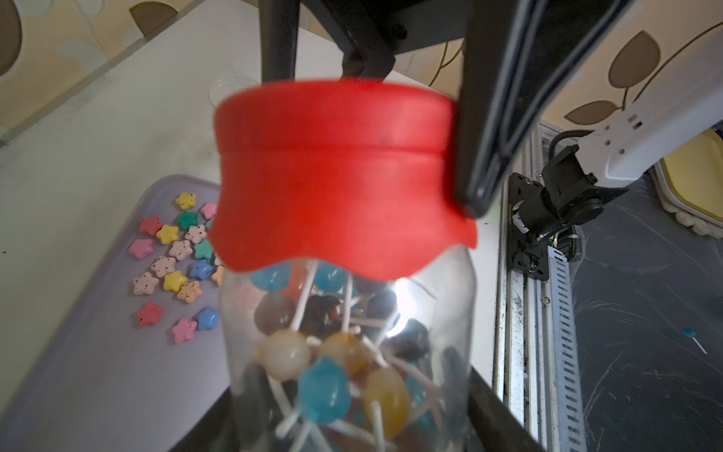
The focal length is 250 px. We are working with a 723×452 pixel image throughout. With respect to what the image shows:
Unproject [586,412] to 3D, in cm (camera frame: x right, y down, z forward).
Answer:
(30.4, 23.7, 34.0)

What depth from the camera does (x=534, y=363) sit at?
357mm

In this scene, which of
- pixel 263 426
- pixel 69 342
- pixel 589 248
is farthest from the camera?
pixel 589 248

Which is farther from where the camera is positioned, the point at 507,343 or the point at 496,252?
the point at 496,252

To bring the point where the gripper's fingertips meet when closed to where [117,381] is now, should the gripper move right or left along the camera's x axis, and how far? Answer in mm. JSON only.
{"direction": "left", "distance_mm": 243}

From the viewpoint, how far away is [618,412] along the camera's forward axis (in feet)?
1.145

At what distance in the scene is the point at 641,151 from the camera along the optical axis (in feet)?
0.921

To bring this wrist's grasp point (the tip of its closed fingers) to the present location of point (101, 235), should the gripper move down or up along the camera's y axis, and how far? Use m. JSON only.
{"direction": "up", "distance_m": 0.039}

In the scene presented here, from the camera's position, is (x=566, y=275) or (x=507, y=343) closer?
(x=507, y=343)

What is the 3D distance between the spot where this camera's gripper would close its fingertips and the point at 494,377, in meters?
0.334

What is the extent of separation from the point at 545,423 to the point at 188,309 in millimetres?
459

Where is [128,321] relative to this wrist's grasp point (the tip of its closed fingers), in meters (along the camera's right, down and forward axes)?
(-0.251, 0.048, 0.177)

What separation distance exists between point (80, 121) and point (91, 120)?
0.041 feet

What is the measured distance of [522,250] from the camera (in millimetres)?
423

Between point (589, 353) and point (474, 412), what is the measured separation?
0.456 m

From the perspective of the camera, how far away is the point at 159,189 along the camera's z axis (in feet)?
1.110

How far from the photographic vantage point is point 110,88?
397 mm

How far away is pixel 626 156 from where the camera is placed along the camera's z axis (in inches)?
11.45

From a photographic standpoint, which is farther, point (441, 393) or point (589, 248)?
point (589, 248)

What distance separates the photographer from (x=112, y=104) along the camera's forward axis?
38.5 centimetres

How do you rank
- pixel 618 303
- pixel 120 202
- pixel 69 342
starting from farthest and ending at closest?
pixel 618 303 → pixel 120 202 → pixel 69 342

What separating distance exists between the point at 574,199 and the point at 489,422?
0.391 m

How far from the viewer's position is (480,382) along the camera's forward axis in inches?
3.07

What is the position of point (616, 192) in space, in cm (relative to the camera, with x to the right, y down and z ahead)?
(33.0, -3.9, 32.6)

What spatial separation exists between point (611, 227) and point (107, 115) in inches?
35.38

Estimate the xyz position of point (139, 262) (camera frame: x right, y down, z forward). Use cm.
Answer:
(-26.2, 4.1, 29.8)

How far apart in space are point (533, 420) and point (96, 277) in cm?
55.1
